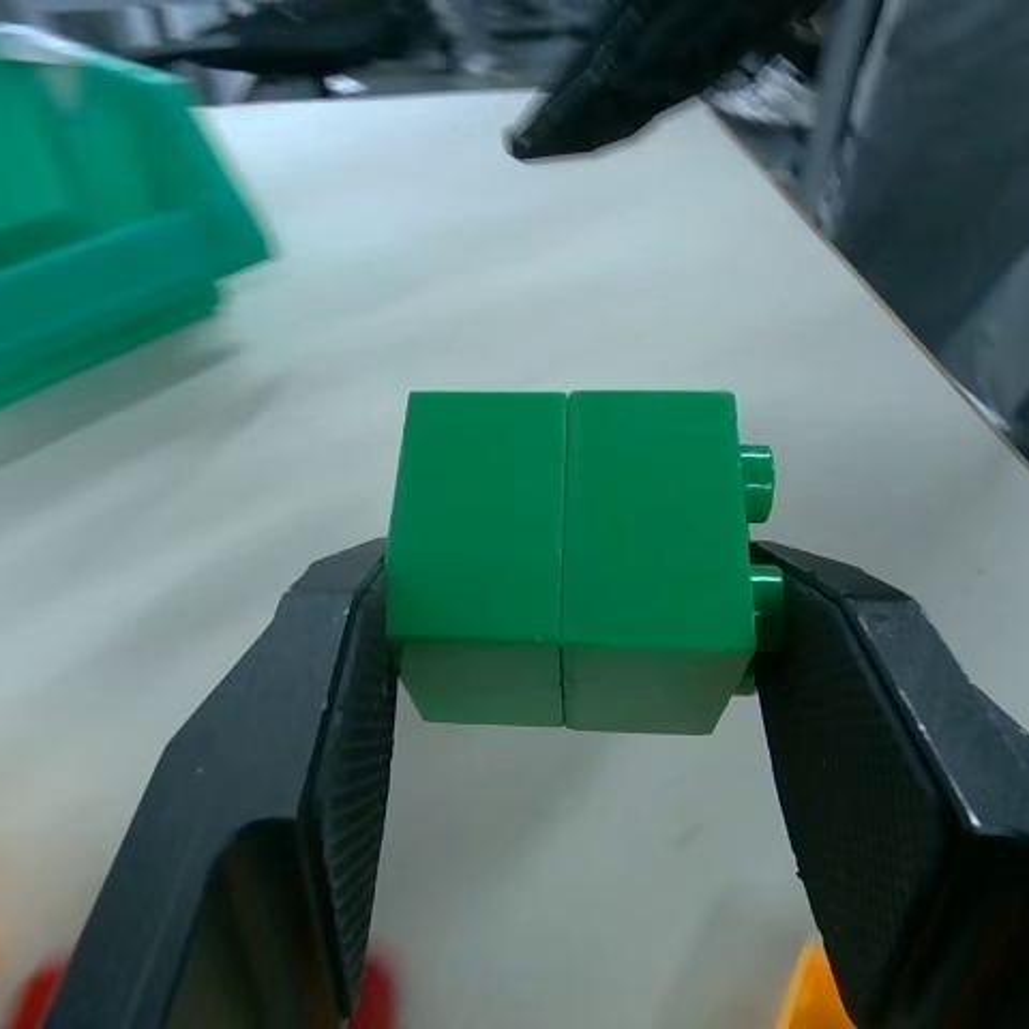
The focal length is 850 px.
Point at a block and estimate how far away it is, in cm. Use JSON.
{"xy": [474, 552], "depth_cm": 9.2}
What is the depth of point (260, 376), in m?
0.295
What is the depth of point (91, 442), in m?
0.268
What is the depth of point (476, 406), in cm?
10.1
